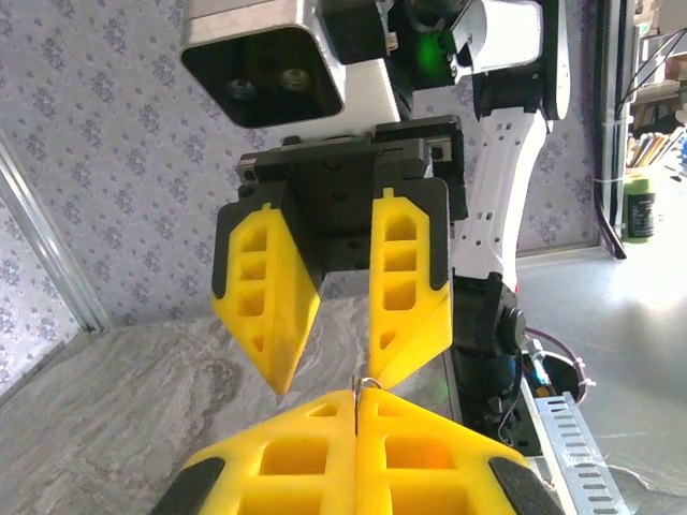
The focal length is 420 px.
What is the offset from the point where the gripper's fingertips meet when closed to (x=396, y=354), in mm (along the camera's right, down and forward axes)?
(13, -6, 34)

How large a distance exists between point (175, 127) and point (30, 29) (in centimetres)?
26.1

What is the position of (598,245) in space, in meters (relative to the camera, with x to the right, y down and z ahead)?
(0.423, -0.022, 0.708)

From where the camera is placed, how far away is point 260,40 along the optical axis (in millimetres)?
108

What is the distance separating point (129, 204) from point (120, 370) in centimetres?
30.9

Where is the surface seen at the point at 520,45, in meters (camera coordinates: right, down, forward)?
(0.160, -0.198, 0.389)

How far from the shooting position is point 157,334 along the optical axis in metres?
0.772

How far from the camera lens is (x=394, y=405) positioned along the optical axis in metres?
0.082

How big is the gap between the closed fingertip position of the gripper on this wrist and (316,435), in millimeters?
23

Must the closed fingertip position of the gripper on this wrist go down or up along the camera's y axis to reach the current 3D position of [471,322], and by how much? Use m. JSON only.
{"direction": "down", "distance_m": 0.027}

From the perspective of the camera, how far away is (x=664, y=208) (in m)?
0.763

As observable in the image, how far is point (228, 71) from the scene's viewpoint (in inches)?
4.54

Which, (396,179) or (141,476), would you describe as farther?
(141,476)

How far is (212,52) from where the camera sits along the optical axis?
11.0cm

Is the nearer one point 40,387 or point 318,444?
point 318,444

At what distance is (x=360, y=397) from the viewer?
0.279ft

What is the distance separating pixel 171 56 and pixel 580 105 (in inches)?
25.35

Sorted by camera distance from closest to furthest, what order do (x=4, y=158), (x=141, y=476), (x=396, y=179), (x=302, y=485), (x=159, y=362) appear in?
(x=302, y=485)
(x=396, y=179)
(x=141, y=476)
(x=159, y=362)
(x=4, y=158)

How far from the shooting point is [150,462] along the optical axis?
1.635ft

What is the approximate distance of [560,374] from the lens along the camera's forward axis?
487 millimetres

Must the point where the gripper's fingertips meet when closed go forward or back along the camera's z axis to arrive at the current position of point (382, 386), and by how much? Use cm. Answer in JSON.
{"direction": "forward", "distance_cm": 3.6}

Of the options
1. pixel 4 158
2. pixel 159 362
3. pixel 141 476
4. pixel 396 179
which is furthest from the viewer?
pixel 4 158

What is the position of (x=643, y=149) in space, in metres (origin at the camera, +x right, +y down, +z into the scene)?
(0.463, -0.171, 0.654)

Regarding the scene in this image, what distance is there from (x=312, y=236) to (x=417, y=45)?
5.32 inches

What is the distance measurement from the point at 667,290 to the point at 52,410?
910mm

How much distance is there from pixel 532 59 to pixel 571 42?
0.254m

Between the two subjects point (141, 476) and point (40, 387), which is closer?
point (141, 476)
